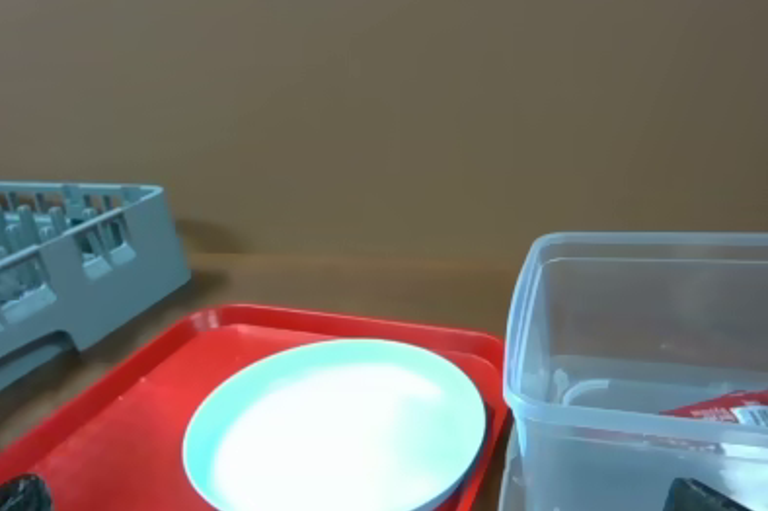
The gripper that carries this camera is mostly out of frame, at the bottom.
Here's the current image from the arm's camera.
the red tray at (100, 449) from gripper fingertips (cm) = 37.7
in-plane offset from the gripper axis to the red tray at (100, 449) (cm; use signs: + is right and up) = [-17.3, -20.9]
